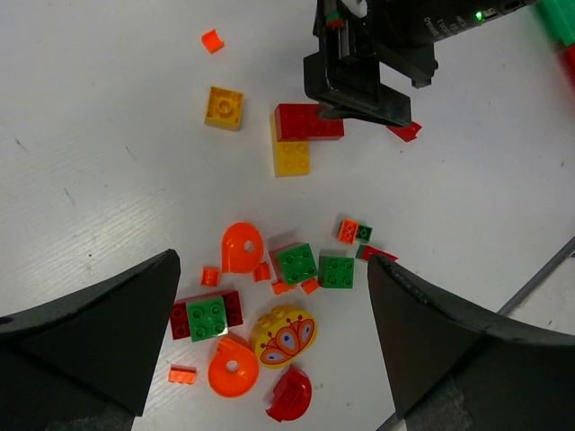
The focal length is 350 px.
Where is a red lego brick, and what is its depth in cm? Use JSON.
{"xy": [298, 123], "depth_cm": 33.2}
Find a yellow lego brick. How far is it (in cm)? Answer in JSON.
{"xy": [225, 102], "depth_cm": 33.2}
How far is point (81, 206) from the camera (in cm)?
30.9
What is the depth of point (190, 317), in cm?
29.5
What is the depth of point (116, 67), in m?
0.322
